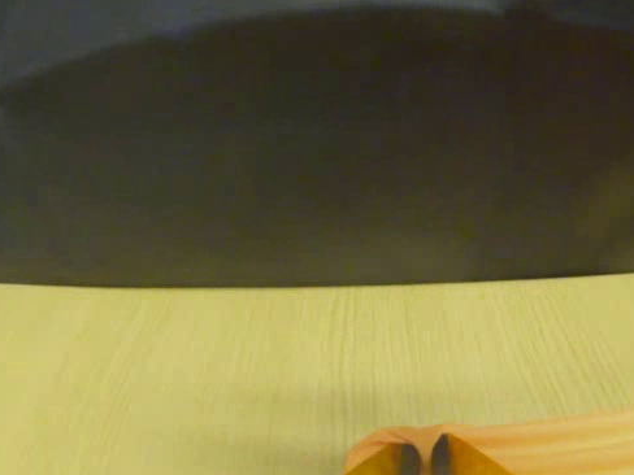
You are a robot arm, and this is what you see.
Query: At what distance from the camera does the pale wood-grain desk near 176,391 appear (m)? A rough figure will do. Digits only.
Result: 0.24
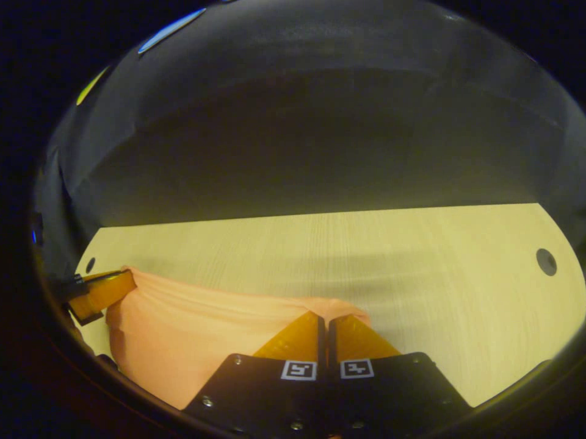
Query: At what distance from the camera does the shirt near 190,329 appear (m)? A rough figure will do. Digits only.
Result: 0.18
